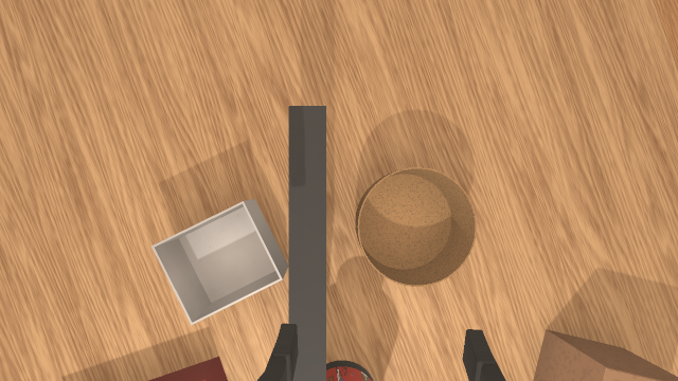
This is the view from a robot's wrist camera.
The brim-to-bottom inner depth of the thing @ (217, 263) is 60 millimeters.
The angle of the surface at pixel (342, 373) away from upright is 0 degrees.
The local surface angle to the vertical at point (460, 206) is 2 degrees.
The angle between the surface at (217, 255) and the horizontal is 0 degrees.
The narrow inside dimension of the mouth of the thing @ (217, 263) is 69 millimeters.
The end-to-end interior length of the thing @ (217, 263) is 80 millimeters.
